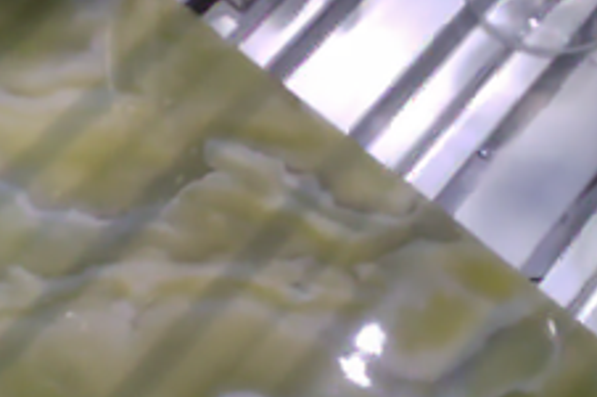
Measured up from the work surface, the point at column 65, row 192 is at 0mm.
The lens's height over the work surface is 380mm.
